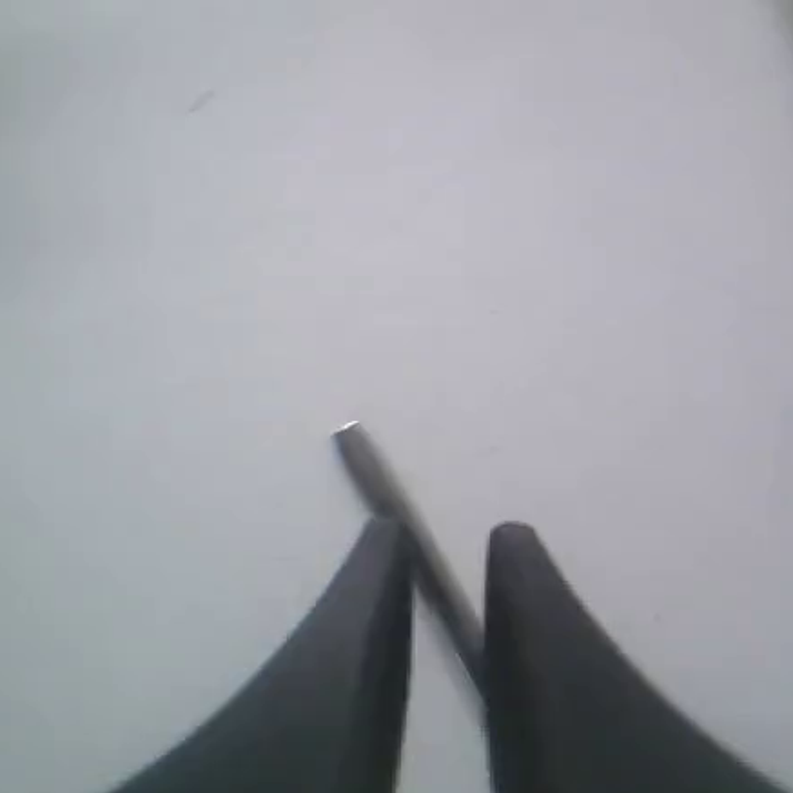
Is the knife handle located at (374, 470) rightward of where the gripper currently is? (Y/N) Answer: N.
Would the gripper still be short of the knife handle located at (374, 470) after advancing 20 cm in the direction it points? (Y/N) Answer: N.
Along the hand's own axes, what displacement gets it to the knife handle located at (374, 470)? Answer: 2.6 cm left / 4.4 cm down / 14.8 cm forward.
